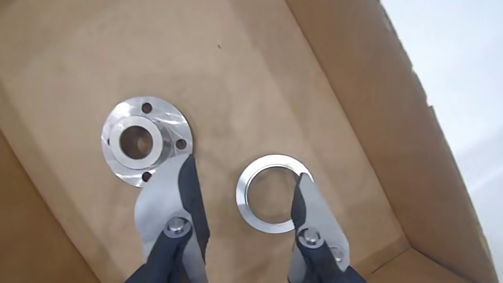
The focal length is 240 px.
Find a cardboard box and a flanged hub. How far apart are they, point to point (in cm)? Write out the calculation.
Cardboard box: pixel (116, 36), depth ≈ 14.8 cm
Flanged hub: pixel (166, 122), depth ≈ 15.2 cm
Gap in the image plane ≈ 6.3 cm
Depth gap = 15.2 - 14.8 = 0.4 cm
Straight-line distance = sqrt(gap in the image plane^2 + depth gap^2) = sqrt(6.3^2 + 0.4^2) = 6.3 cm
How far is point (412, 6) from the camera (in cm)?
15.6
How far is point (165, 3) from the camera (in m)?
0.146
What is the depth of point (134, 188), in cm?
16.1
